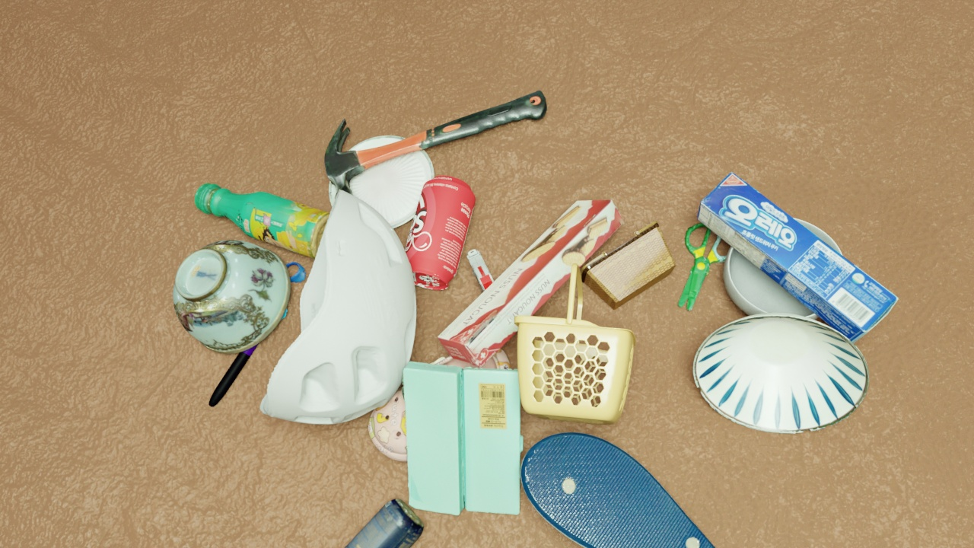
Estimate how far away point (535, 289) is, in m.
0.839
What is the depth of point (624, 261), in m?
0.856
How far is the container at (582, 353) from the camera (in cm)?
79.7
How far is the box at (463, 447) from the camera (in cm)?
80.7
